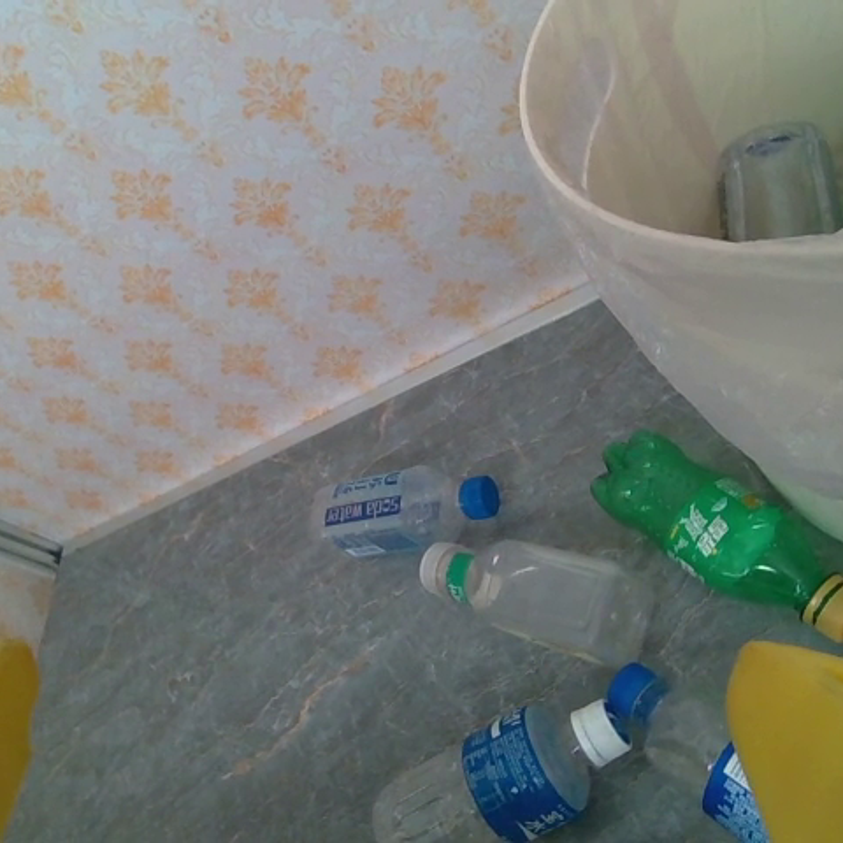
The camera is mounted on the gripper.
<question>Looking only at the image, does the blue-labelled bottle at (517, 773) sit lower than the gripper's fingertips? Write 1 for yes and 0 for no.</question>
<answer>1</answer>
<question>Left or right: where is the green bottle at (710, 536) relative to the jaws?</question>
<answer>right</answer>
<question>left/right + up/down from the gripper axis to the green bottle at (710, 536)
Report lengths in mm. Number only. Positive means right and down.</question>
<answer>183, 156</answer>
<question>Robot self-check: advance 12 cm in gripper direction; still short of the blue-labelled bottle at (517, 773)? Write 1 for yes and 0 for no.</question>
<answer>1</answer>
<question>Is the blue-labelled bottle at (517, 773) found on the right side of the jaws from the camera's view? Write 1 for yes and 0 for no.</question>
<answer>1</answer>
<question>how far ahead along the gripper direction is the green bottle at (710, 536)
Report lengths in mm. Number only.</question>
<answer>246</answer>
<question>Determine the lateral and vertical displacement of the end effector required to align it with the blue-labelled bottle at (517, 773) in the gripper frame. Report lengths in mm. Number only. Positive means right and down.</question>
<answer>74, 273</answer>
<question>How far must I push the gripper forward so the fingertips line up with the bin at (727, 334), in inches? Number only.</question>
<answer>5.3</answer>
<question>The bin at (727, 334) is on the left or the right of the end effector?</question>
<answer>right</answer>
